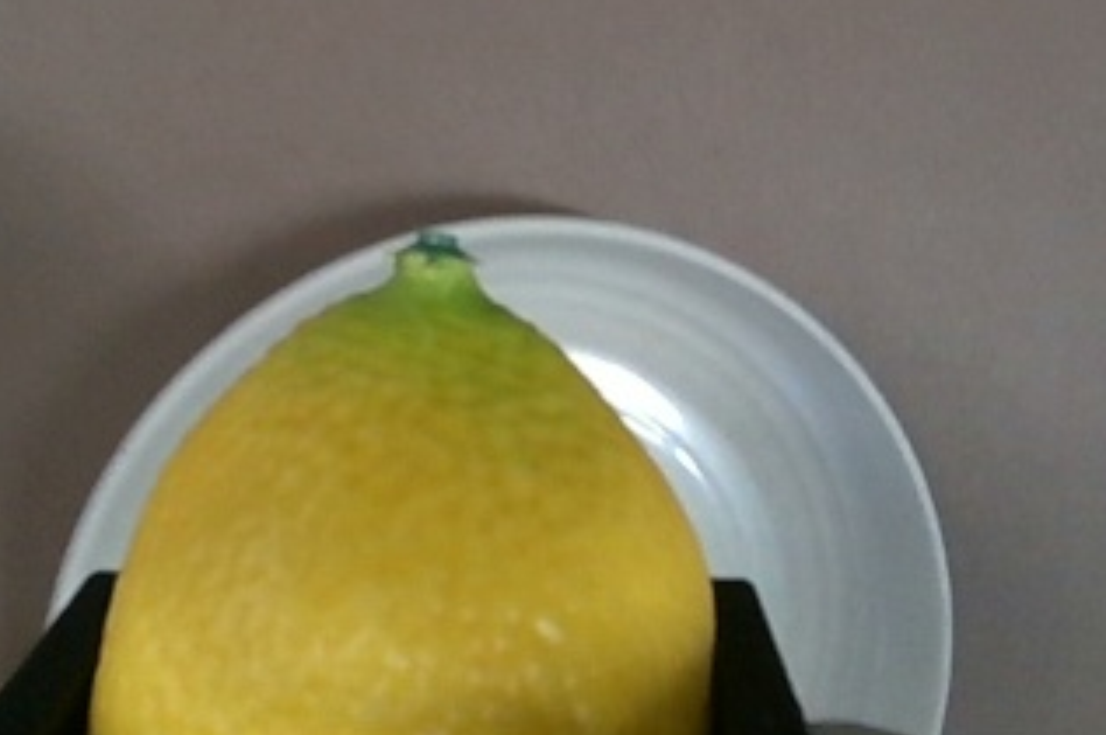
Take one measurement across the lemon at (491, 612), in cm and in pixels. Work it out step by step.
Physical size ≈ 5.6 cm
Opposite edges: (113, 612), (708, 612)
Apparent size = 708 - 113 = 595 px
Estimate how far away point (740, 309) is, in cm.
29.3
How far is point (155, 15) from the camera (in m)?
0.28
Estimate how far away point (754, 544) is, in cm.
31.0
